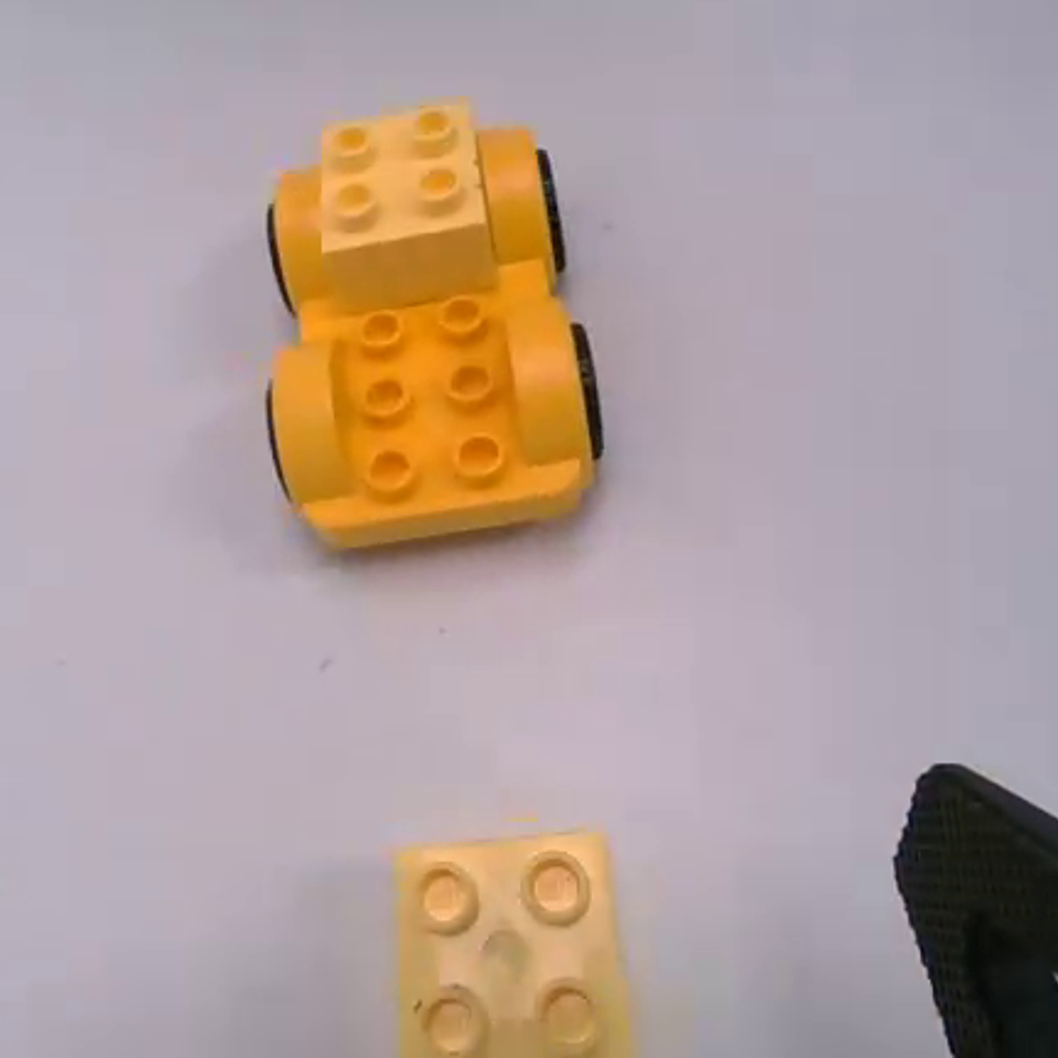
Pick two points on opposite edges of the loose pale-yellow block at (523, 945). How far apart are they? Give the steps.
Real span ≈ 3.1 cm
Endpoints: (399, 948), (620, 944)
Span in pixels = √((620 - 399)² + (948 - 944)²) = 221 px
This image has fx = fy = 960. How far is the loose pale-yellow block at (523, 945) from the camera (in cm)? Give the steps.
Distance from the camera = focal length · real span / span in pixels = 960 · 3.1 / 221 = 13.5 cm
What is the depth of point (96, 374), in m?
0.222
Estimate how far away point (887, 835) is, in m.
0.150
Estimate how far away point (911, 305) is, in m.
0.198
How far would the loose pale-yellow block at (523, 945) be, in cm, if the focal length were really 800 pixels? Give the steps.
Distance from the camera = focal length · real span / span in pixels = 800 · 3.1 / 221 = 11.2 cm
